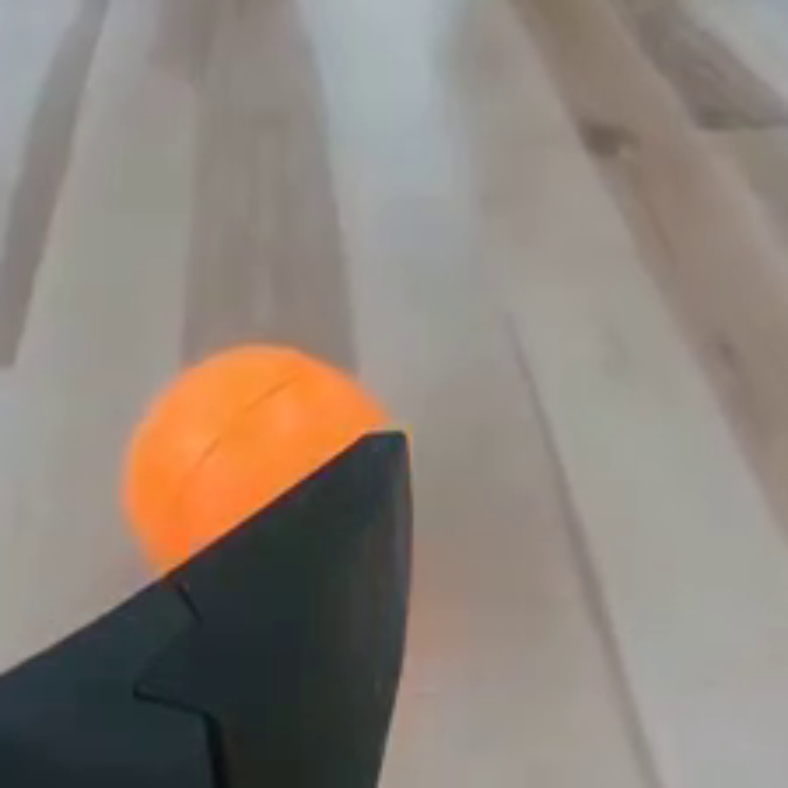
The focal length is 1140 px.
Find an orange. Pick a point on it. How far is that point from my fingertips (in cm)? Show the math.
Where the fingertips would meet: pixel (642, 473), depth ≈ 10.9 cm
Orange: pixel (257, 415), depth ≈ 20.8 cm
Forward = object depth − fingertip depth = 20.8 − 10.9 = 9.9 cm
Right of the fingertips ≈ -6.1 cm
Down from the fingertips ≈ 0.6 cm
Total distance = √(forward² + right² + down²) = √(9.9² + (-6.1)² + 0.6²) = 11.6 cm
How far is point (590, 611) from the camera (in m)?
0.231
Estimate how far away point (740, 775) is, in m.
0.201
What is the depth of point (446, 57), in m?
0.454
